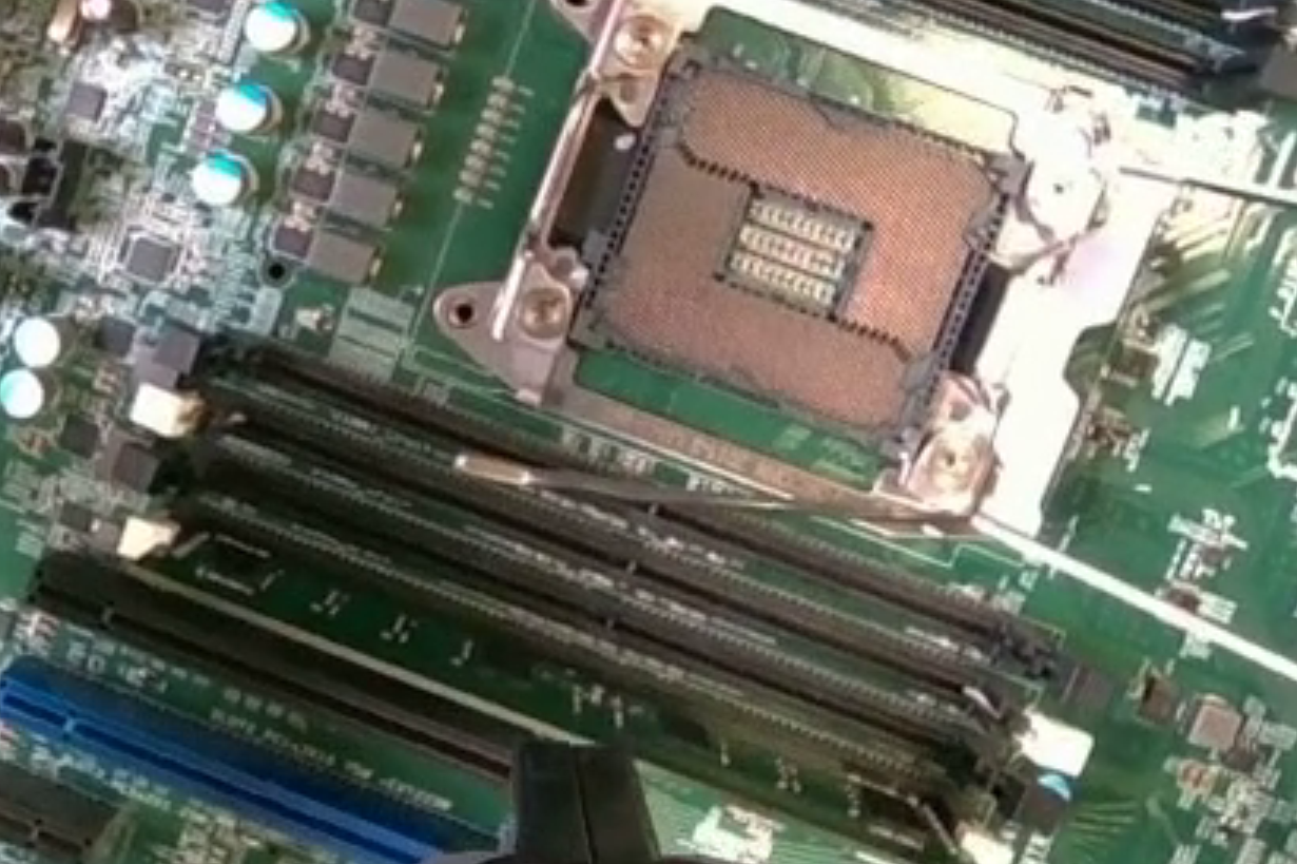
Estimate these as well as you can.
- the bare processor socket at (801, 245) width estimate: 8.7 centimetres
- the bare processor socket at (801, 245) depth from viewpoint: 20.5 centimetres
